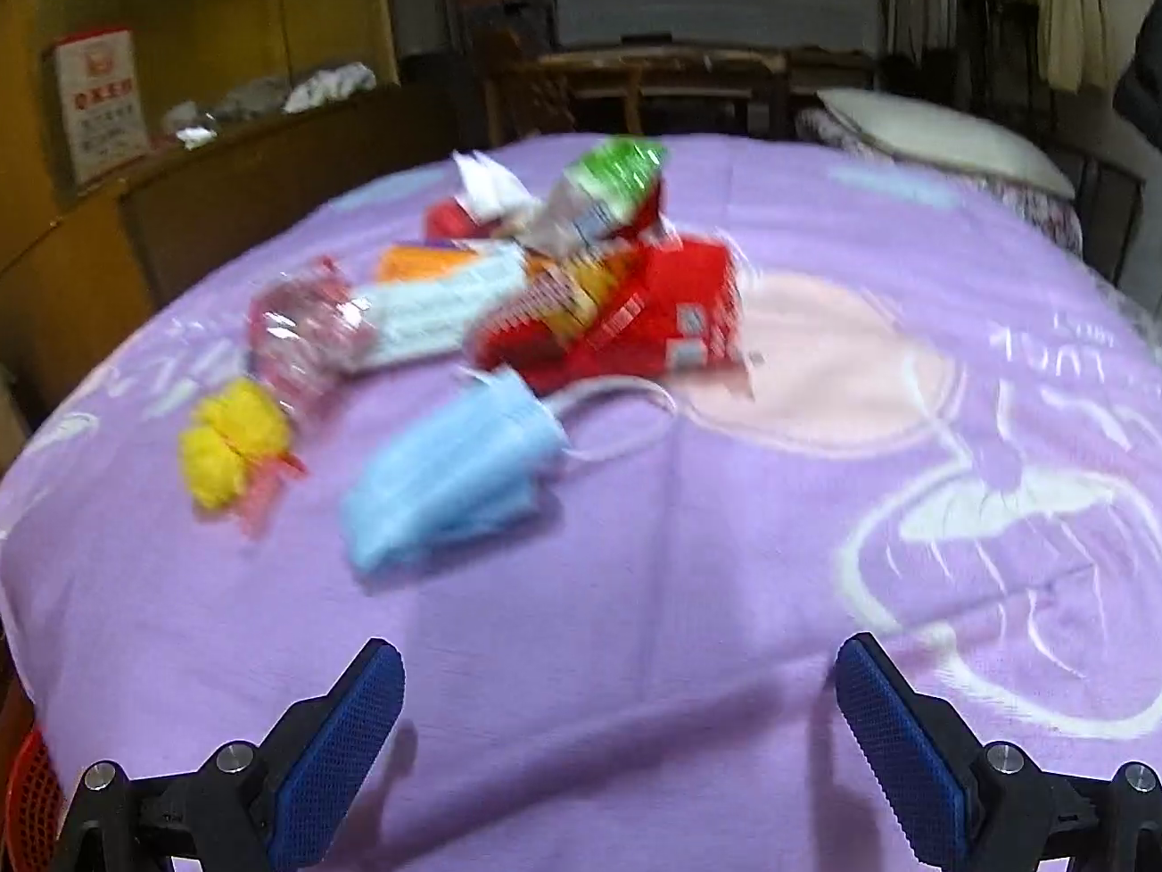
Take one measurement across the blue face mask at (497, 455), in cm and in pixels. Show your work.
Actual size ≈ 4.1 cm
Endpoints: (461, 393), (531, 513)
Size in pixels = √((531 − 461)² + (513 − 393)²) = 139 px
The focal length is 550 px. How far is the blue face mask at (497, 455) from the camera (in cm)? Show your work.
Depth = focal length × actual size / size in pixels = 550 × 4.1 / 139 = 16.2 cm
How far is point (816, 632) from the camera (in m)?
0.14
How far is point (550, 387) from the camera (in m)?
0.20
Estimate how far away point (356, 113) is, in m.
0.77
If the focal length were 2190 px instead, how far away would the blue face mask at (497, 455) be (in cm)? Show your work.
Depth = focal length × actual size / size in pixels = 2190 × 4.1 / 139 = 64.6 cm
